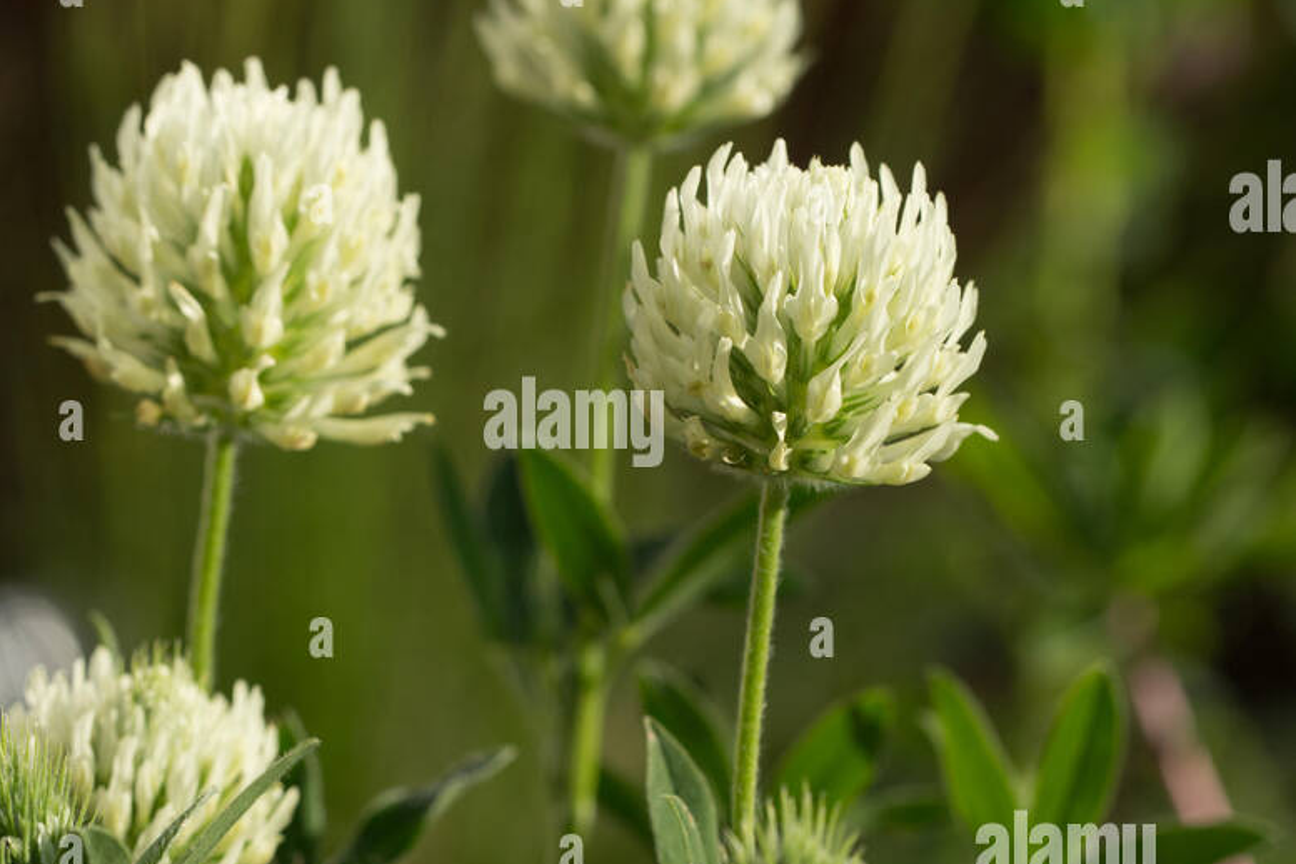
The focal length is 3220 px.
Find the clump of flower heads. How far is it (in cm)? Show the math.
Pixel: (251, 262)
Edge pixels: (154, 90), (349, 442)
Apparent size = sqrt((349 - 154)^2 + (442 - 90)^2) = 402 px
Real size ≈ 3.5 cm
Distance from the camera = focal length * real size / apparent size = 3220 * 3.5 / 402 = 28.0 cm
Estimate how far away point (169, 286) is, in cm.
27.7
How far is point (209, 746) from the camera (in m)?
0.26
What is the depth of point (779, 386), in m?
0.26
